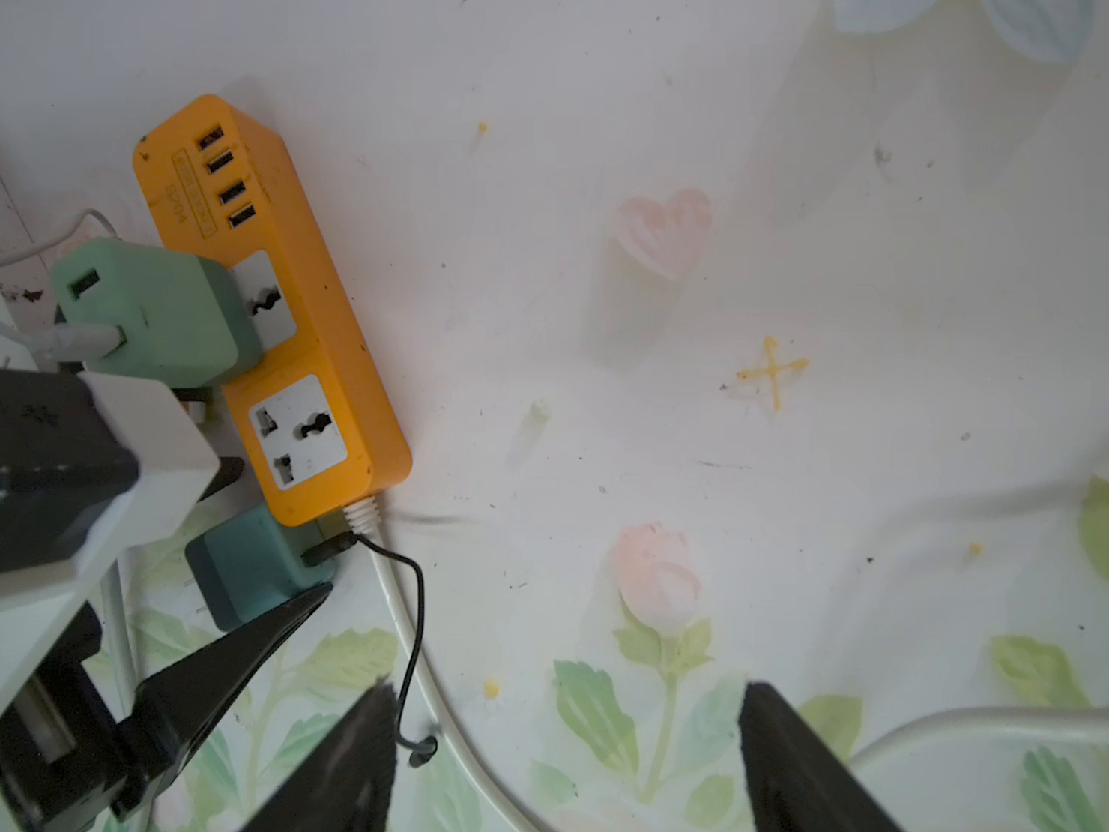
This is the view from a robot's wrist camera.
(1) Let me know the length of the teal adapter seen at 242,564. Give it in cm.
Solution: 5.6
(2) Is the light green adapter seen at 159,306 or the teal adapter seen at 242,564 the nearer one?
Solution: light green adapter
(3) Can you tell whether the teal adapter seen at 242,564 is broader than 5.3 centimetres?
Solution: No.
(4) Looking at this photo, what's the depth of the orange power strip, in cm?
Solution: 21.0
